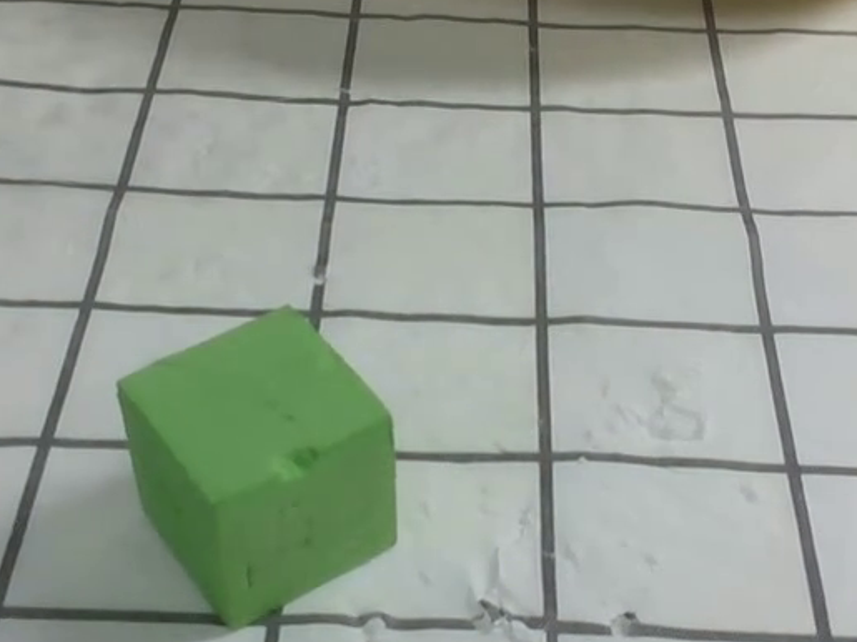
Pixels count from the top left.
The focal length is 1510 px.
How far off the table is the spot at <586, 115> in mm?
0 mm
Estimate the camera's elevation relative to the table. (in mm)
211 mm
